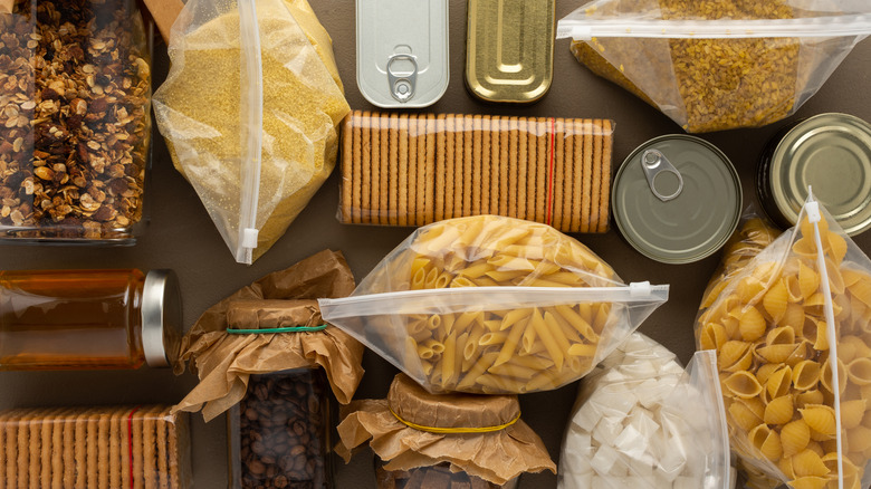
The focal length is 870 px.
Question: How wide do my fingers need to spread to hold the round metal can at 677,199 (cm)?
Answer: 8.4 cm

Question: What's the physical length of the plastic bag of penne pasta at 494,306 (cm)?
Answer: 20.7 cm

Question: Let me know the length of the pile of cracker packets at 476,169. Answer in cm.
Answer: 17.6 cm

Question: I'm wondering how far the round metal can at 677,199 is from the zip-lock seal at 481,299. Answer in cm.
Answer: 15.2 cm

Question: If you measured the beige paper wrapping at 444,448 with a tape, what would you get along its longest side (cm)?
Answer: 12.3 cm

